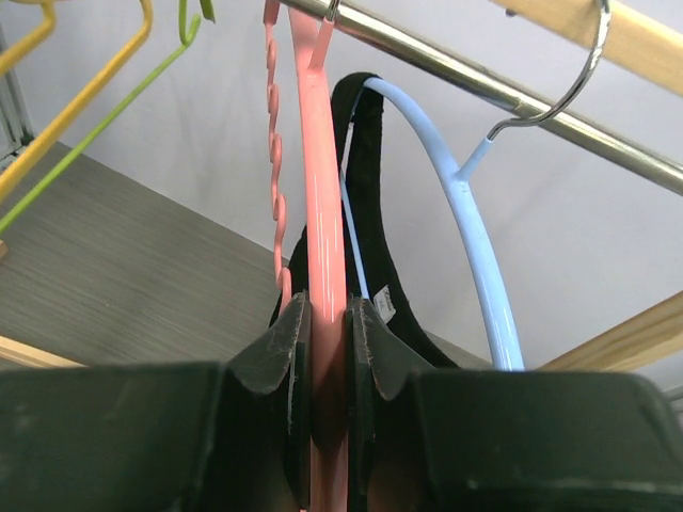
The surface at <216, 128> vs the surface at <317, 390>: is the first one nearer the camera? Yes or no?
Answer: no
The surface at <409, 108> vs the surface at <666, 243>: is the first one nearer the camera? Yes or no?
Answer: yes
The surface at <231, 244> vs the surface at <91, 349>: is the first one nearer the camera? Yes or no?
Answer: no
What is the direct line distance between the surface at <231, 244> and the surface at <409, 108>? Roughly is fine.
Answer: 57 cm
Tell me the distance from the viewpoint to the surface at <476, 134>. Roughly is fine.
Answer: 49 cm
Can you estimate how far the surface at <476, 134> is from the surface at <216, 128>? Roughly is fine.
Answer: 37 cm
